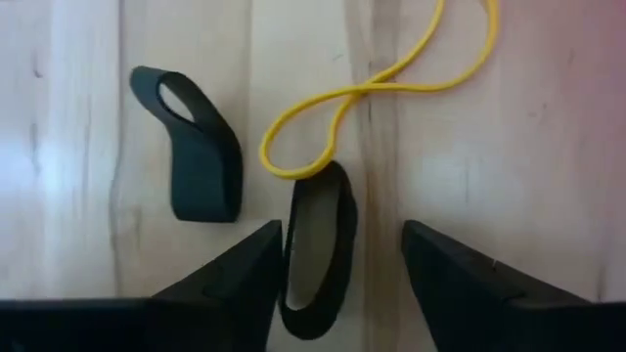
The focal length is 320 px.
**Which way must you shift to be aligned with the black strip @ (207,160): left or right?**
Left, no doubt.

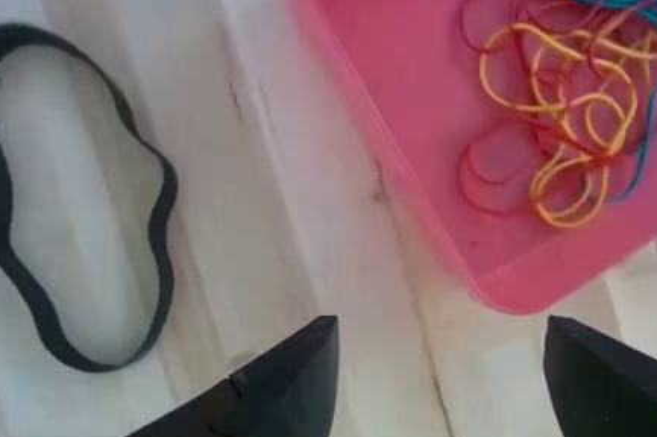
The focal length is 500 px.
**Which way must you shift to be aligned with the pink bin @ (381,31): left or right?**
Left, no doubt.

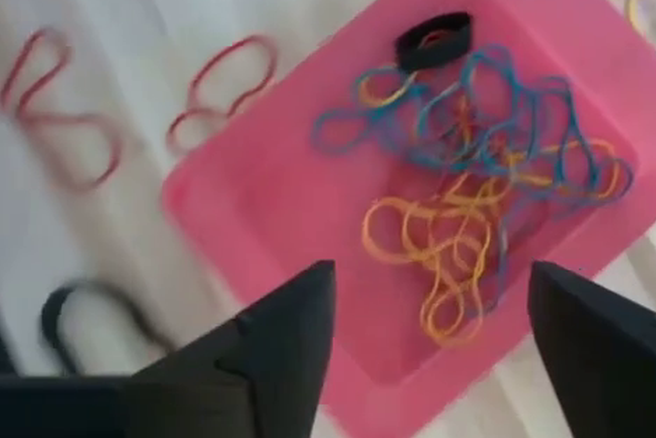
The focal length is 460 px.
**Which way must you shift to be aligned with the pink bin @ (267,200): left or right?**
Left, no doubt.

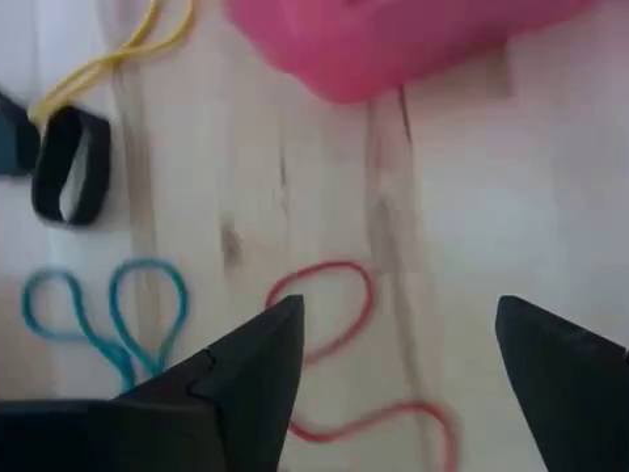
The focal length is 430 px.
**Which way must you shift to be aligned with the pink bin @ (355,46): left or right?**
Left, no doubt.

